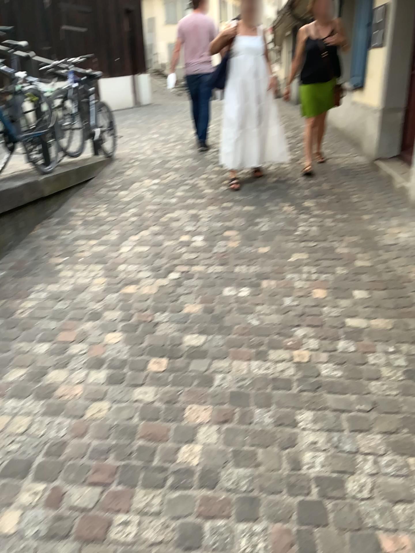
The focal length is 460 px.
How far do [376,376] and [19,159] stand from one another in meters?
3.53

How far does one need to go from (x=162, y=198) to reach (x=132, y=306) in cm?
192

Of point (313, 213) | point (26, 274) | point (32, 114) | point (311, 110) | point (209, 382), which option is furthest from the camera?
point (311, 110)

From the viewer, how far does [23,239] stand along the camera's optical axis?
3555 millimetres

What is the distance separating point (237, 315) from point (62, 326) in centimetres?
94

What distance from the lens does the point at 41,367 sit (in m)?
2.17

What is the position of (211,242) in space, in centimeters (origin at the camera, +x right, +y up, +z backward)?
(3, 24, -338)

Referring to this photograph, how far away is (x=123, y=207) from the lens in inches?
163

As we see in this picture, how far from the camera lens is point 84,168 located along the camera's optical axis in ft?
15.7

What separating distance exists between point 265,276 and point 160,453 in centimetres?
144

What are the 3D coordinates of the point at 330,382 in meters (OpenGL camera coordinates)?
(0.53, -0.47, -2.01)

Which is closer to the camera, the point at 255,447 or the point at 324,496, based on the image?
the point at 324,496

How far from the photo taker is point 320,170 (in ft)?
15.9

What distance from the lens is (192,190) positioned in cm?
452

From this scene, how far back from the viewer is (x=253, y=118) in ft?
14.6

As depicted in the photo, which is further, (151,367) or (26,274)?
(26,274)

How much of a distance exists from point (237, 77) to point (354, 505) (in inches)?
151

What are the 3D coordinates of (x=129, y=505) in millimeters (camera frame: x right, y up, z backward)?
(-259, -759, -1518)

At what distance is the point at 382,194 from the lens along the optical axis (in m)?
4.17

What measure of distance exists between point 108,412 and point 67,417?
16 centimetres

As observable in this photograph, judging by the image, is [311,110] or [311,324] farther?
[311,110]

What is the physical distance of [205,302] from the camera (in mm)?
2635

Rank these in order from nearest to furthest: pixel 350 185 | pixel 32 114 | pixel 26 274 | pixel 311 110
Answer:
pixel 26 274
pixel 32 114
pixel 350 185
pixel 311 110
